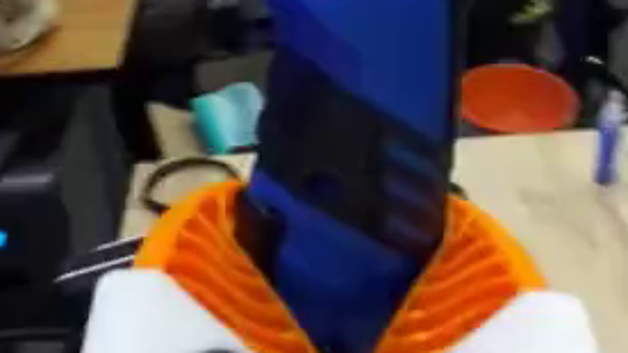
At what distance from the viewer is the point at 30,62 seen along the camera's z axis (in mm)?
1251

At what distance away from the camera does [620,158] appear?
0.904 m

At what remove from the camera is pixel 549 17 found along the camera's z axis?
2.472 metres

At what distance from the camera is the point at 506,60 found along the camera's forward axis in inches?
98.63

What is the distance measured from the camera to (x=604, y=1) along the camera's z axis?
2.127 meters
